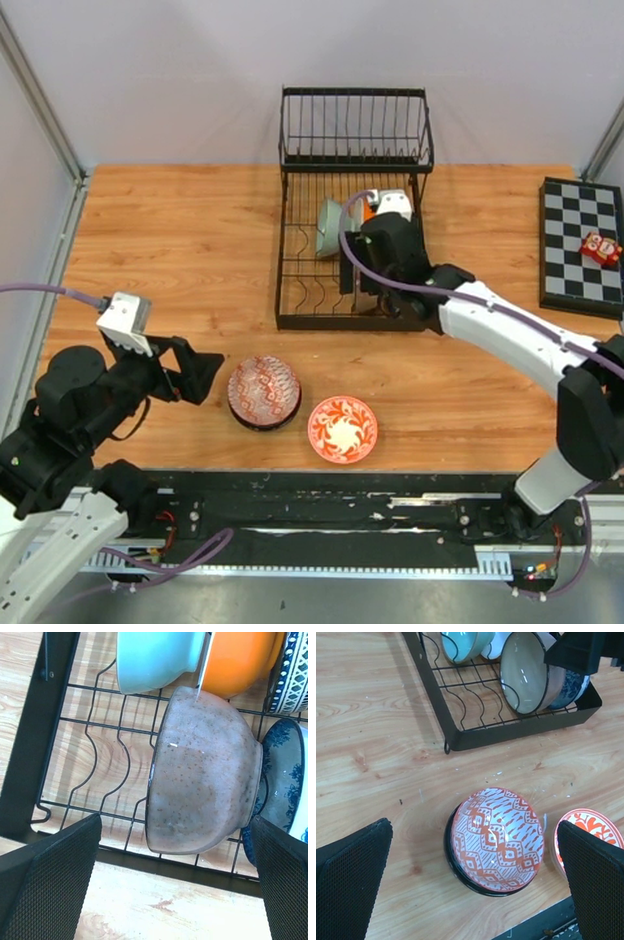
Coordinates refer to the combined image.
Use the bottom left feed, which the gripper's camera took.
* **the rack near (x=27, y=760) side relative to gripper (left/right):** Left.
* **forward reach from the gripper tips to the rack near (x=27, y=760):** 10 cm.
